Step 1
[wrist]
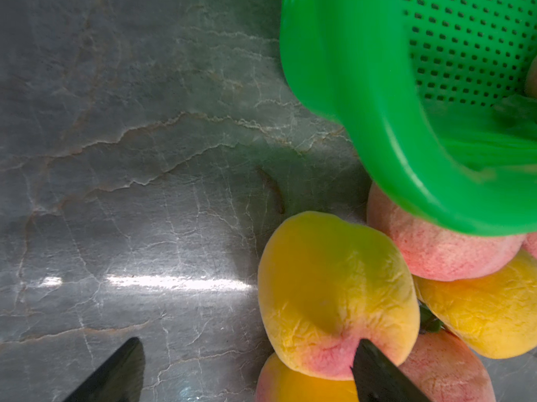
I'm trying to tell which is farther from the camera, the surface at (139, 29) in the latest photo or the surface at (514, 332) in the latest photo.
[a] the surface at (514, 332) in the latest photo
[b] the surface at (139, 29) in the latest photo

[a]

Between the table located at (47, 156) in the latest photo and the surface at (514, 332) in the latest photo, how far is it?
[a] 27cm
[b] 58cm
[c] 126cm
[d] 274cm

[a]

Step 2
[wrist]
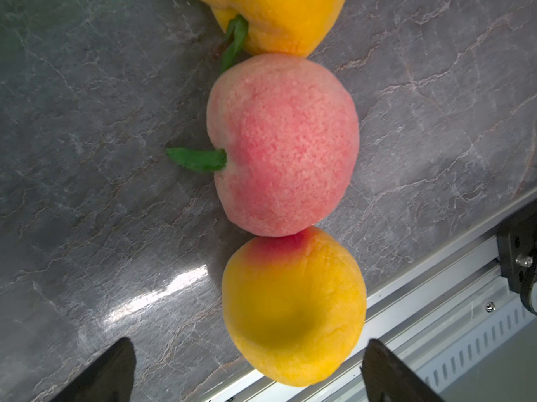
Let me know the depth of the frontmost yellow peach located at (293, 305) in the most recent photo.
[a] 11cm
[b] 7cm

[a]

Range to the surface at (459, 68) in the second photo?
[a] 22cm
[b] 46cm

[a]

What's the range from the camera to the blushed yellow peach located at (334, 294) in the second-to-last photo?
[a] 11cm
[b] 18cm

[a]

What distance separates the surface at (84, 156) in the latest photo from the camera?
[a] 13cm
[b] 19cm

[a]

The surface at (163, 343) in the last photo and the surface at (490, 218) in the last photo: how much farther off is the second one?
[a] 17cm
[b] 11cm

[b]

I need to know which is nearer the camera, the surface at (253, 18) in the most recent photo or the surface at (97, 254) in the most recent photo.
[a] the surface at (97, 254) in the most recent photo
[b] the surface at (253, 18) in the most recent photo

[b]

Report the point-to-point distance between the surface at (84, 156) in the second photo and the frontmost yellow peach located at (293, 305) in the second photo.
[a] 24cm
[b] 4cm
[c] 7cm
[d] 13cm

[d]

